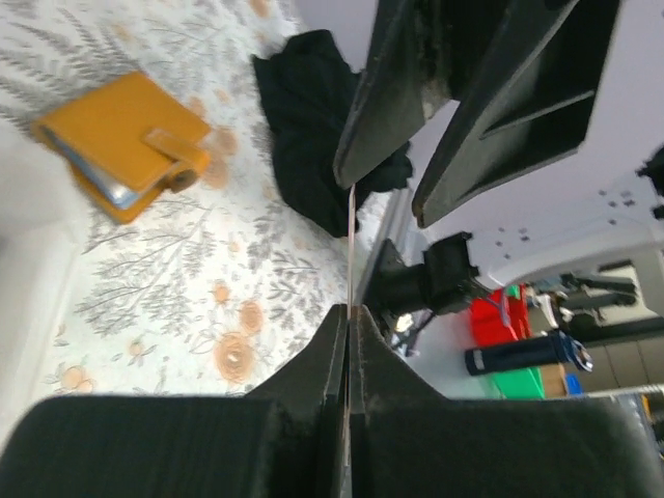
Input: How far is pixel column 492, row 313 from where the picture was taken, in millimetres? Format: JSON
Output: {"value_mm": 904}
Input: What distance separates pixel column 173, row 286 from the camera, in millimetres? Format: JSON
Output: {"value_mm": 338}
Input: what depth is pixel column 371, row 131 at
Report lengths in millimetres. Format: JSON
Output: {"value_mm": 174}
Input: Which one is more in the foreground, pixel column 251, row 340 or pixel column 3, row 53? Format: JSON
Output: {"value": "pixel column 3, row 53"}
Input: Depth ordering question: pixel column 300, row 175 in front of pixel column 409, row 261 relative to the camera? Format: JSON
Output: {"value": true}
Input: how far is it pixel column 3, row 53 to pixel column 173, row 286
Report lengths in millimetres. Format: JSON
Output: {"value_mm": 178}
